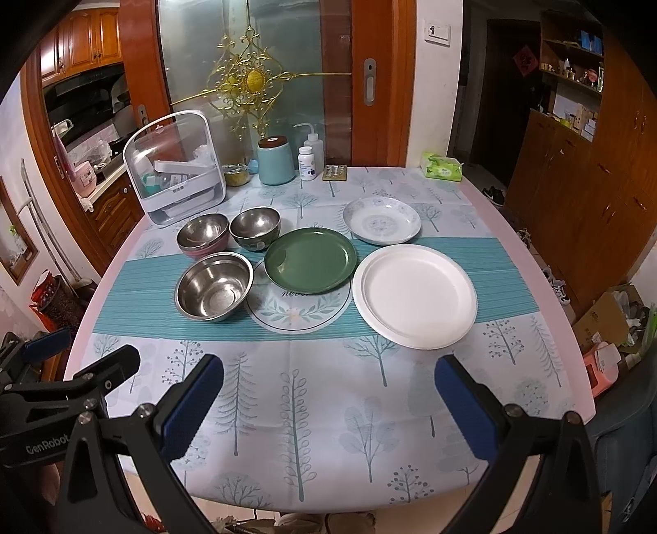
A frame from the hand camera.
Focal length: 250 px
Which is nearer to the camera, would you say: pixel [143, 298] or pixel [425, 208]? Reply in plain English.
In this photo, of pixel [143, 298] and pixel [425, 208], the one closer to the camera is pixel [143, 298].

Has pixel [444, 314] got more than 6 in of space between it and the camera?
yes

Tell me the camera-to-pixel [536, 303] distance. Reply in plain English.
The camera sees pixel [536, 303] at a depth of 15.6 in.

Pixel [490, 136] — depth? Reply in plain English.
Pixel [490, 136] lies at roughly 88.5 in from the camera.

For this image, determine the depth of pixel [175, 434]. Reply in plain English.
Measured from the camera, pixel [175, 434] is 2.6 in away.

